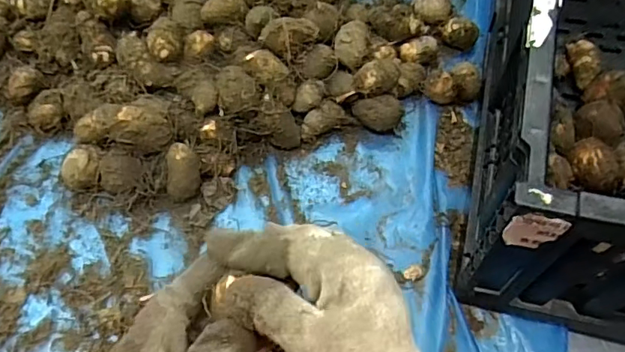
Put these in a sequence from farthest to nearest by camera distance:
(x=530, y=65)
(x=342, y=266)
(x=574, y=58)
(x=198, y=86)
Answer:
(x=574, y=58), (x=198, y=86), (x=530, y=65), (x=342, y=266)

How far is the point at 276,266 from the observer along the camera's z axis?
283 mm

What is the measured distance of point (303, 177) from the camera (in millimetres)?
517

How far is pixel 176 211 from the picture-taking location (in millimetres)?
485

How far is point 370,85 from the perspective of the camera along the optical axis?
499mm

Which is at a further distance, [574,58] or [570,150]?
[574,58]

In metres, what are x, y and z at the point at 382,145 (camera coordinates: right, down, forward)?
(0.076, -0.033, 0.536)

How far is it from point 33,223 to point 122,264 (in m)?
0.102

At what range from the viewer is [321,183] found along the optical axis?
0.514m

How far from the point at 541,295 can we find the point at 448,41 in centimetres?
31.0

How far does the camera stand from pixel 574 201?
0.887 feet

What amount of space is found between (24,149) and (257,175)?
243mm

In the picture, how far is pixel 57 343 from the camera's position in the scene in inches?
16.92

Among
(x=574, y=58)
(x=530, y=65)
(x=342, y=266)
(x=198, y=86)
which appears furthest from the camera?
(x=574, y=58)

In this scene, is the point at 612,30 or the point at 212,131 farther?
the point at 612,30

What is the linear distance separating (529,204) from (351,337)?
122 mm

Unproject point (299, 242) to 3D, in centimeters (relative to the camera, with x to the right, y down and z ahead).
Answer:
(-0.8, 3.8, 28.2)

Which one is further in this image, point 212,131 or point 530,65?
point 212,131

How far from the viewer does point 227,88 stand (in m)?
0.474

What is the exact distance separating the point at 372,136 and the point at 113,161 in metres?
0.265

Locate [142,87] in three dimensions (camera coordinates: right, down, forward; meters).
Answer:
(-0.174, -0.091, 0.504)

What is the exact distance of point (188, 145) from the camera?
0.489m

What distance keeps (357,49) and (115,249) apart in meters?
0.313
